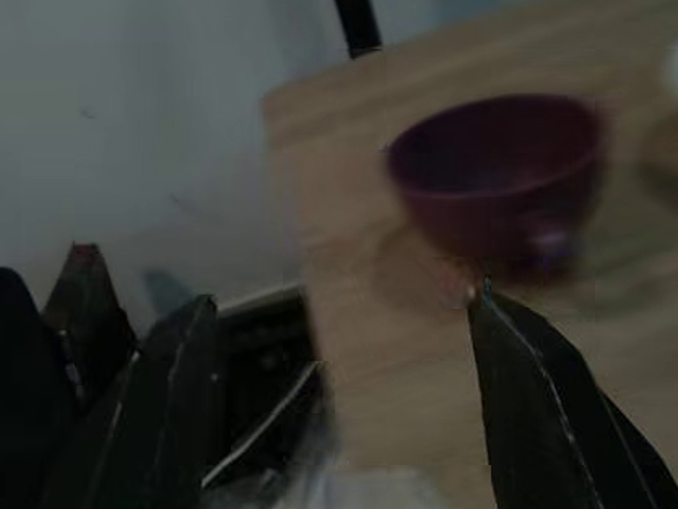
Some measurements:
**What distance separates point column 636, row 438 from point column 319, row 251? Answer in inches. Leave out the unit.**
11.9

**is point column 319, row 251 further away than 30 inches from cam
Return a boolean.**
False

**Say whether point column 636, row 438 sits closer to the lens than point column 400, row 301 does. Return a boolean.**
True

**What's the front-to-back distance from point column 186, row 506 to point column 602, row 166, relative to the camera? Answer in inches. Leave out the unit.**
7.8

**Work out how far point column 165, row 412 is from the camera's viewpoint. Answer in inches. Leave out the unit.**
3.0

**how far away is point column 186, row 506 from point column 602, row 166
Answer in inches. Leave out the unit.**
9.6

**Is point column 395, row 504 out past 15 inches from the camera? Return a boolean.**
False

